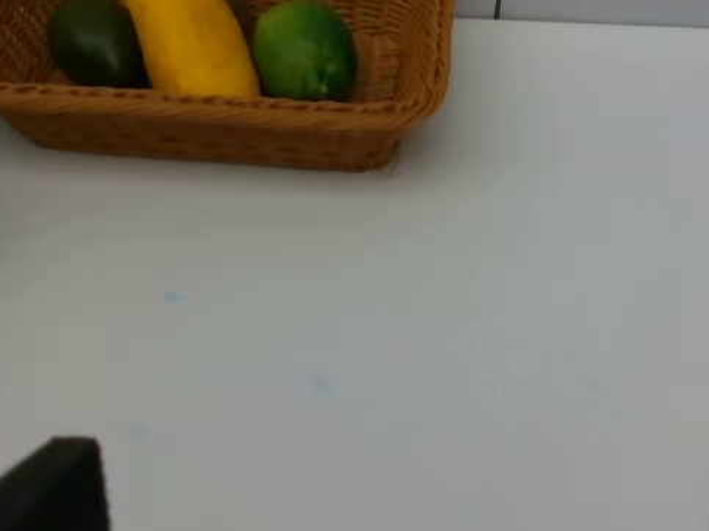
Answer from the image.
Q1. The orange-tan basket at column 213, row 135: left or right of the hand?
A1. Easy: left.

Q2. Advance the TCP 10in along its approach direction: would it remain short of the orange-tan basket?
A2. yes

